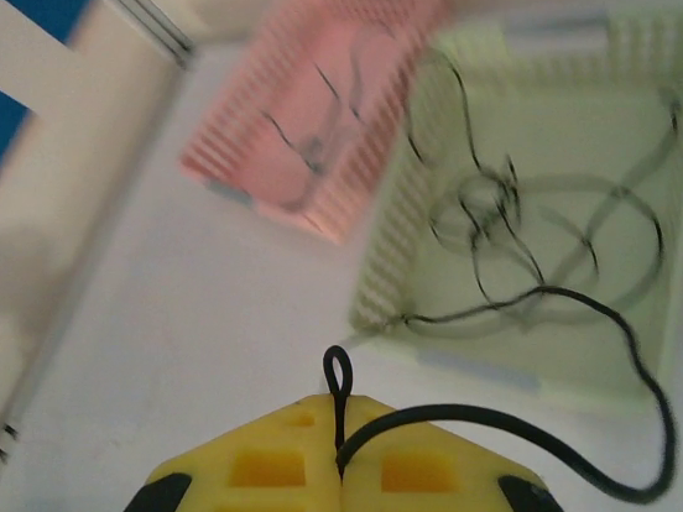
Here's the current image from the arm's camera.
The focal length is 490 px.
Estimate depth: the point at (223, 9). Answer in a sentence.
That's 718 mm.

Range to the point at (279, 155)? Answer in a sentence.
The point at (279, 155) sits about 588 mm away.

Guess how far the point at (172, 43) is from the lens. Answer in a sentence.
The camera is 813 mm from the point at (172, 43).

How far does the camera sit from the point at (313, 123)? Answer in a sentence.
The depth is 579 mm.

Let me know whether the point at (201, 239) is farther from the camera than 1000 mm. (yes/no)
no

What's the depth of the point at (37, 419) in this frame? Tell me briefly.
Roughly 620 mm from the viewpoint.

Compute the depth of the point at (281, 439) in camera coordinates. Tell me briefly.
74 mm.

